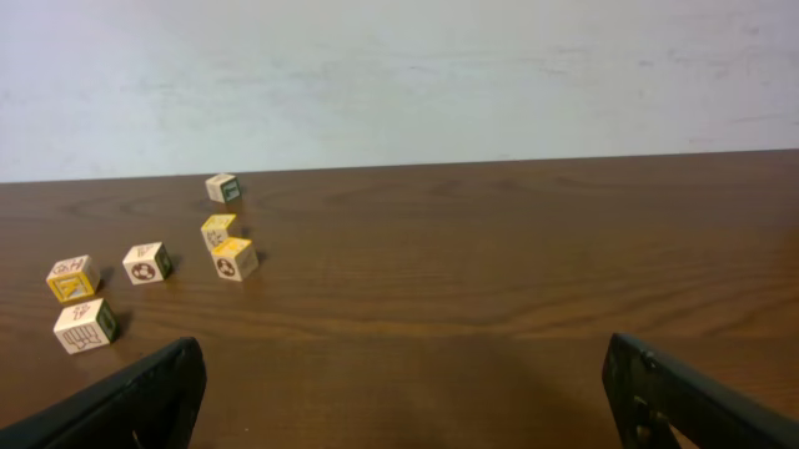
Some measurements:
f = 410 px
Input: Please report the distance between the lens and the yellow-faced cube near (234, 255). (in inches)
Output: 15.4 inches
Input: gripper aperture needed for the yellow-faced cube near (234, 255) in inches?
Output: 1.6 inches
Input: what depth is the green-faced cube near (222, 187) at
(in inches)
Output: 21.0 inches
